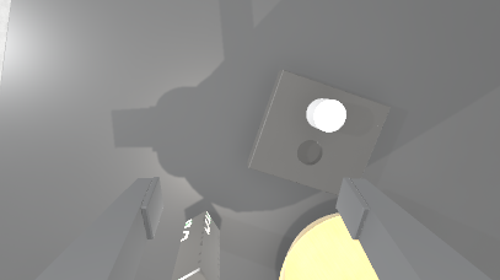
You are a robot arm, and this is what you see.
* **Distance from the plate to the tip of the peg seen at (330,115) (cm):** 1.4
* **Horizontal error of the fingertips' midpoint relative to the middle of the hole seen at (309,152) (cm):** 4.8
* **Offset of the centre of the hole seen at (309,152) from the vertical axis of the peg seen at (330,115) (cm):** 2.7
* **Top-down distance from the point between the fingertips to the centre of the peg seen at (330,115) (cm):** 6.0
